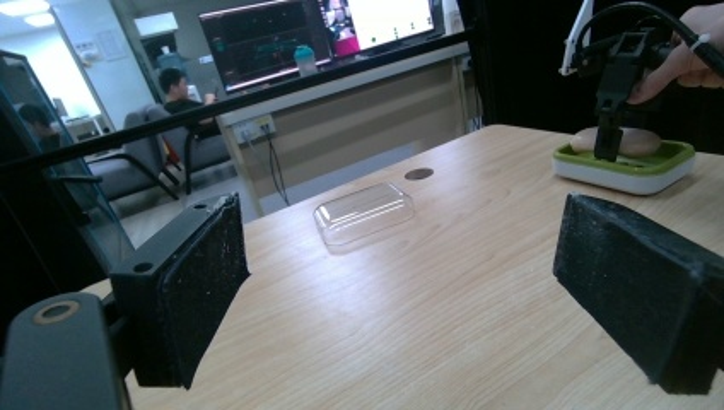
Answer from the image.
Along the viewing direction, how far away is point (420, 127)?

1.60m

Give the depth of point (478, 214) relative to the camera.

0.48m

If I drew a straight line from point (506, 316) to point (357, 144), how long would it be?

1.26m

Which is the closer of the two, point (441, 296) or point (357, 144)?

point (441, 296)

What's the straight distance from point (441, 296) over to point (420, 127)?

1.33m

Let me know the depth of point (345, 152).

1.51m

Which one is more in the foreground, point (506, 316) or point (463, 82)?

point (506, 316)

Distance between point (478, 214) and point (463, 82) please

1.26m

